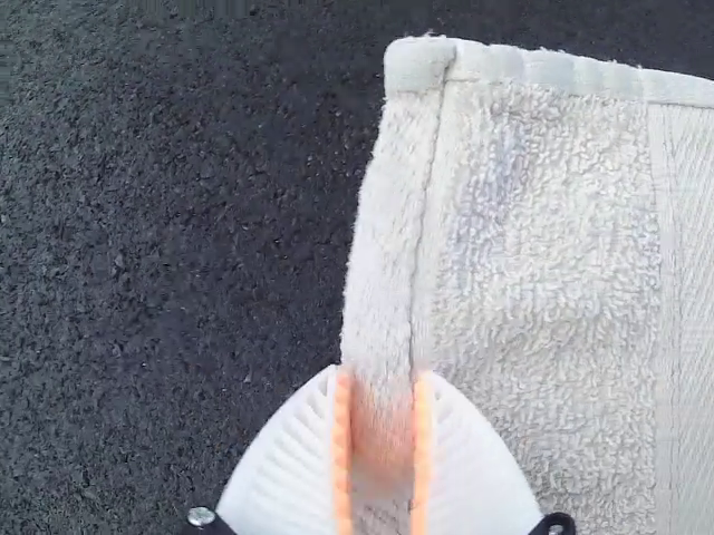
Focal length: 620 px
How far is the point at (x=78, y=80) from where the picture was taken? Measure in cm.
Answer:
Relative to the camera, the point at (x=78, y=80) sits at a depth of 11.9cm.
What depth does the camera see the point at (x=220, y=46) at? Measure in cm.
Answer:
Relative to the camera, the point at (x=220, y=46) sits at a depth of 12.0cm.
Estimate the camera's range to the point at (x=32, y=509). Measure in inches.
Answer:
Relative to the camera, the point at (x=32, y=509) sits at a depth of 4.0in.
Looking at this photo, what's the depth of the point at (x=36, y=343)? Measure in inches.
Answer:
The depth of the point at (x=36, y=343) is 4.2in.
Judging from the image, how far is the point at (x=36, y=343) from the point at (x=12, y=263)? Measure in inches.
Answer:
distance from the point at (x=36, y=343) to the point at (x=12, y=263) is roughly 0.7in
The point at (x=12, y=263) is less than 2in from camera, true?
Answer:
no
